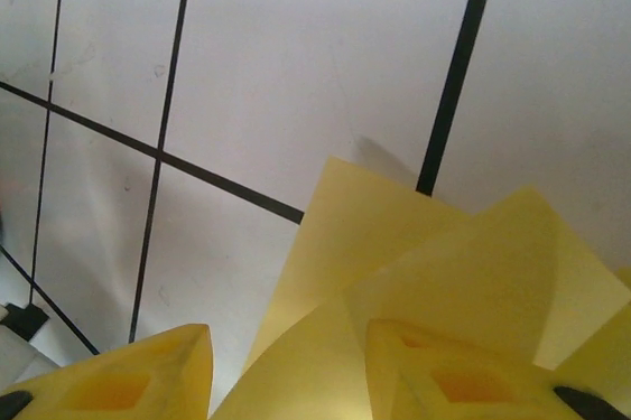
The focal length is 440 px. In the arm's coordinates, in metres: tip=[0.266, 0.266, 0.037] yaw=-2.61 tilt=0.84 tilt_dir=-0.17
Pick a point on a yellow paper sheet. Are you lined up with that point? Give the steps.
Yellow paper sheet: pixel (363, 218)
Going straight down, the gripper lands at: (321, 331)
Error right in the image ≈ 0.008 m
Error up in the image ≈ 0.025 m
Image right, in the arm's axes = (cos(yaw), sin(yaw)) = (cos(-2.61), sin(-2.61)) = (-0.862, -0.507)
Image up, in the arm's axes = (-sin(yaw), cos(yaw)) = (0.507, -0.862)
Move = error right × image right + error up × image up = 0.008 × (-0.862, -0.507) + 0.025 × (0.507, -0.862) = (0.006, -0.026) m
Goal = tip + move = (0.266, 0.266) + (0.006, -0.026) = (0.272, 0.240) m
Distance to move = √(0.006² + (-0.026)²) = 0.027 m
Lined up (within 0.02 m)? 0.027 ≥ 0.02, so no
